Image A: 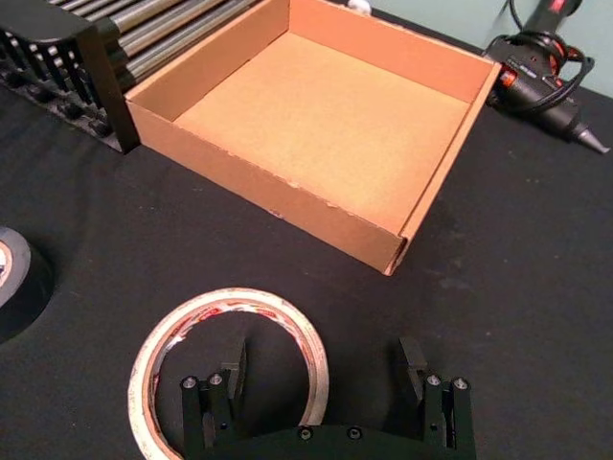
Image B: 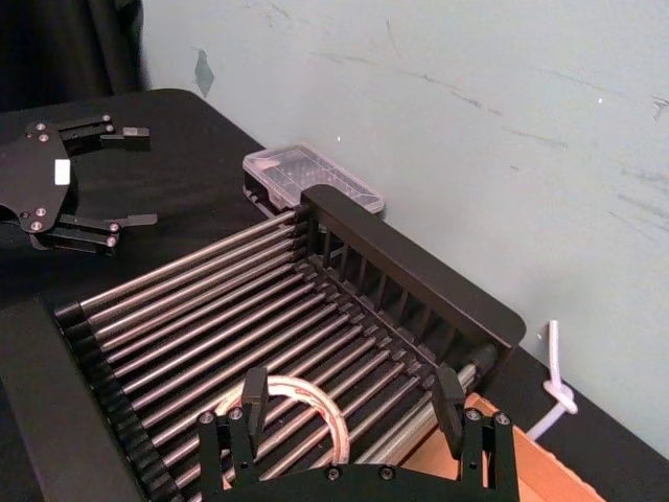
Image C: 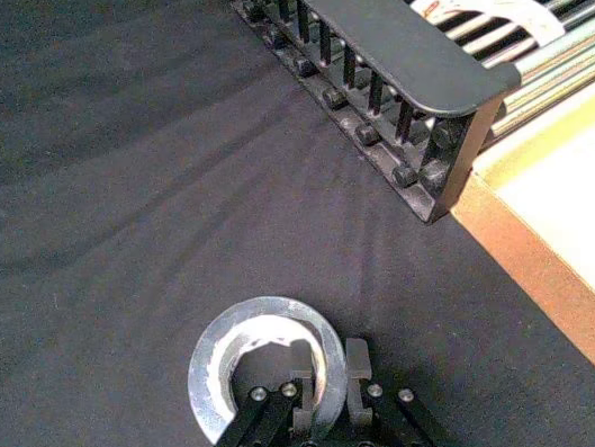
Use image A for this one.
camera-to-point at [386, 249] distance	8 inches
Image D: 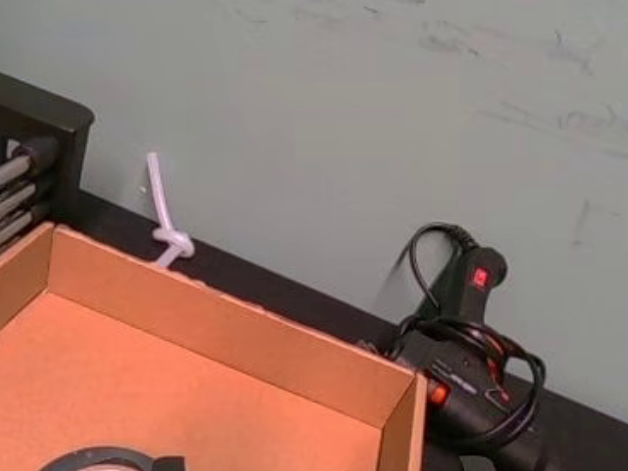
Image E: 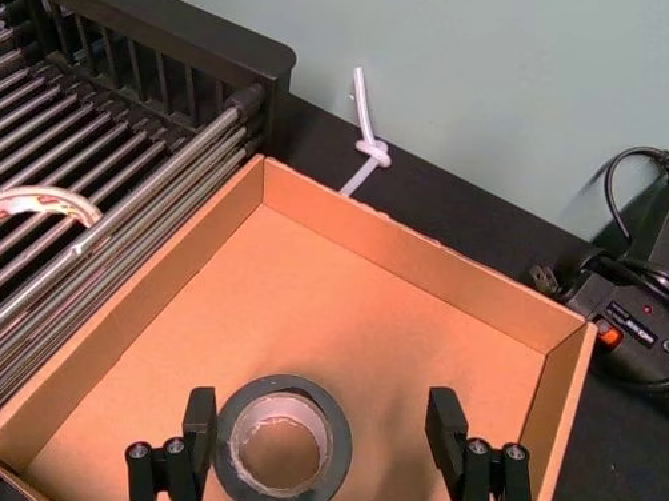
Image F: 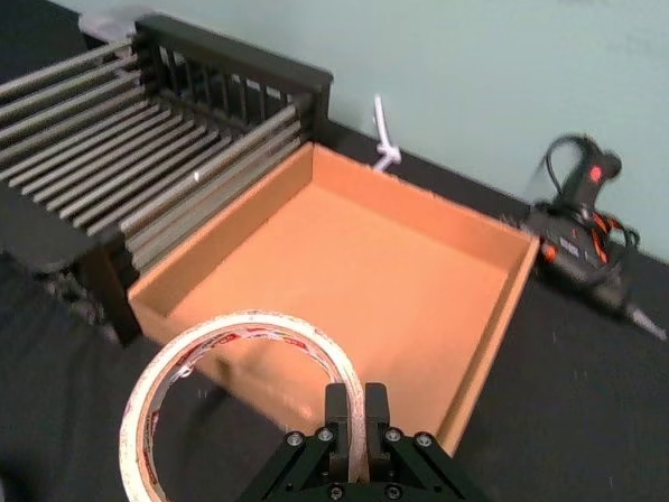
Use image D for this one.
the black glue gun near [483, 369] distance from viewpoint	13 inches
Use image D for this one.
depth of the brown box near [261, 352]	13 inches
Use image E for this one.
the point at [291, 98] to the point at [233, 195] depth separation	4 inches
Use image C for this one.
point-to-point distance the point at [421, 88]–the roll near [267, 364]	5 inches
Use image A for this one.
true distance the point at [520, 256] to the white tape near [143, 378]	9 inches
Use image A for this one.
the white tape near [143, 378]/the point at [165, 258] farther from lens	The point at [165, 258]
